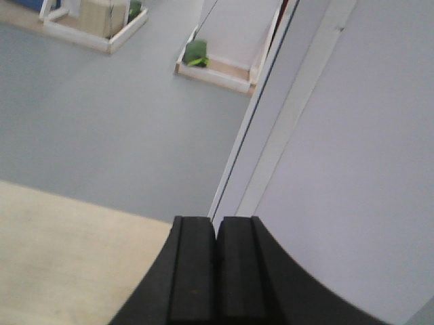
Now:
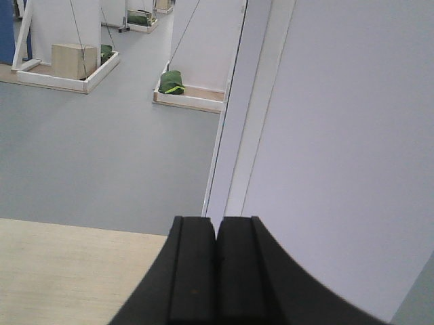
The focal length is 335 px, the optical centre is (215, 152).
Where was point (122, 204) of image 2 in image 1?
[130, 184]
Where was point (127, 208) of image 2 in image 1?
[135, 188]
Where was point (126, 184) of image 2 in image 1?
[136, 162]
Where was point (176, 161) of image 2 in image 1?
[189, 143]
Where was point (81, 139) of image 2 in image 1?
[98, 106]
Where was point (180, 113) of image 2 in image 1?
[201, 89]
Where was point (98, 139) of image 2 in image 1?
[115, 108]
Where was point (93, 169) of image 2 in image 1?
[106, 141]
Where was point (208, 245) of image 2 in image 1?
on the gripper
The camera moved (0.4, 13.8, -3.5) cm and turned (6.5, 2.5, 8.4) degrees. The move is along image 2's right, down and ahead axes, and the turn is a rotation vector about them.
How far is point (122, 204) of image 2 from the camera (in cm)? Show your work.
In image 1: (130, 184)
Lens distortion: small
Corrected for the turn = (130, 184) rotated by (-6.5, -2.5, -8.4) degrees = (121, 237)
Disparity in y = 237 - 204 = 33 px
Pixels from centre = 237 - 152 = 85 px
Depth = (focal length × move down - pixels from centre × move ahead) / disparity = (335 × 13.8 - 85 × (-3.5)) / 33 = (4623 - (-297.5)) / 33 = 4920.5 / 33 = 149.1 cm
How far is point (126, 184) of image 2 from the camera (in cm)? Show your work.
In image 1: (136, 162)
Lens distortion: small
Corrected for the turn = (136, 162) rotated by (-6.5, -2.5, -8.4) degrees = (125, 213)
Disparity in y = 213 - 184 = 29 px
Pixels from centre = 213 - 152 = 61 px
Depth = (focal length × move down - pixels from centre × move ahead) / disparity = (335 × 13.8 - 61 × (-3.5)) / 29 = (4623 - (-213.5)) / 29 = 4836.5 / 29 = 166.8 cm
